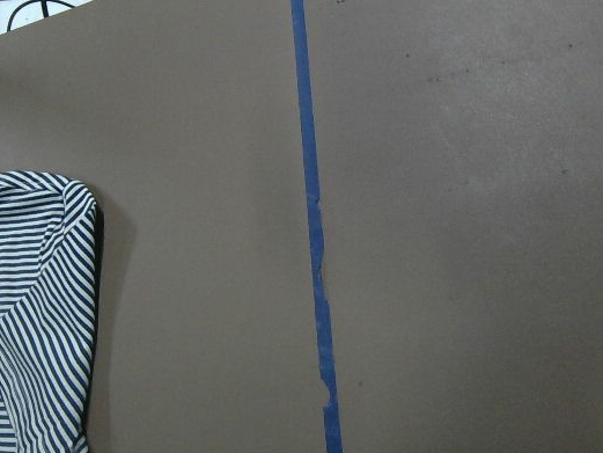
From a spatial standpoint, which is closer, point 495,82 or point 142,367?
point 495,82

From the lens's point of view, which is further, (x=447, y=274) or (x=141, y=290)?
(x=141, y=290)

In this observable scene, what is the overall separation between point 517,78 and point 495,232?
0.099 m

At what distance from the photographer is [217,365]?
36.5 centimetres

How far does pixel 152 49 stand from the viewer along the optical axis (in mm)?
444

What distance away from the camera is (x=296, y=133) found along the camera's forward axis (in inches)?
14.91

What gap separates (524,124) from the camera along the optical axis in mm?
321

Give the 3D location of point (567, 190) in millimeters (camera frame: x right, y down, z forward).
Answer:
(154, -21, 305)

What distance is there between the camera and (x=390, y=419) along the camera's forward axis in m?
0.316

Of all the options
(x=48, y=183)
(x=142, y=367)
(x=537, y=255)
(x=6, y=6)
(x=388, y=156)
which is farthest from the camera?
(x=6, y=6)

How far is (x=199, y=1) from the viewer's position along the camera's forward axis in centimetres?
43.6

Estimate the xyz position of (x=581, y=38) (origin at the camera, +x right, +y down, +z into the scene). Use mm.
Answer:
(171, -115, 318)

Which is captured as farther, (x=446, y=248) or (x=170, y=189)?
(x=170, y=189)

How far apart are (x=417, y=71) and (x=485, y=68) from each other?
4.4 cm

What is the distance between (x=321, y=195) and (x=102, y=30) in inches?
10.35

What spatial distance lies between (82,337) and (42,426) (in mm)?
66

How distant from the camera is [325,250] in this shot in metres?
0.353

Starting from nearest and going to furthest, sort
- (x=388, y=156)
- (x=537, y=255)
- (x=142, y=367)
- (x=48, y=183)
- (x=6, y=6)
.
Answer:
(x=537, y=255), (x=388, y=156), (x=142, y=367), (x=48, y=183), (x=6, y=6)

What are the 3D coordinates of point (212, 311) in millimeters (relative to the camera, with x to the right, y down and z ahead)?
(-62, 58, 375)

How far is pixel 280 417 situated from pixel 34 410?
7.51 inches

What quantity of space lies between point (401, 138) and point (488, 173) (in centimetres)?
6.1

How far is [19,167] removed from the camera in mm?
475

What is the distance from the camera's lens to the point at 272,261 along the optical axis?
0.365 metres
